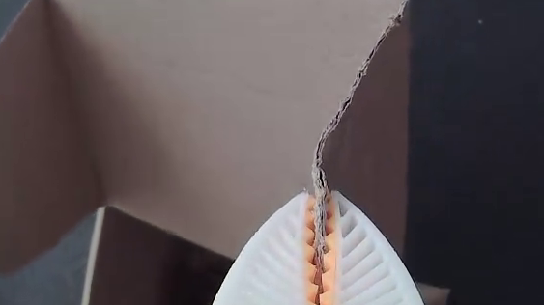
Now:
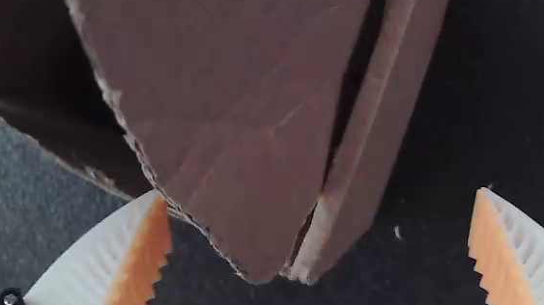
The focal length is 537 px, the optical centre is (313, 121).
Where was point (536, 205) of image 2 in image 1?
out of view
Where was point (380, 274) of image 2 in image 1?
out of view
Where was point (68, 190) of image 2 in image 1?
out of view
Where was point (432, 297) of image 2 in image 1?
out of view
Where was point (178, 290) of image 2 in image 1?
out of view
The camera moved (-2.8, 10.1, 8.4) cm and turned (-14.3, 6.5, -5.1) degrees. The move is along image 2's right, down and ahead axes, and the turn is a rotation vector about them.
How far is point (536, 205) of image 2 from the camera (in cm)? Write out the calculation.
Same point in image 1: out of view, so can't triangulate
Depth ≈ 19.7 cm
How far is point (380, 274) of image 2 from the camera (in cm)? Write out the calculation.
Same point in image 1: out of view, so can't triangulate
Depth ≈ 21.5 cm
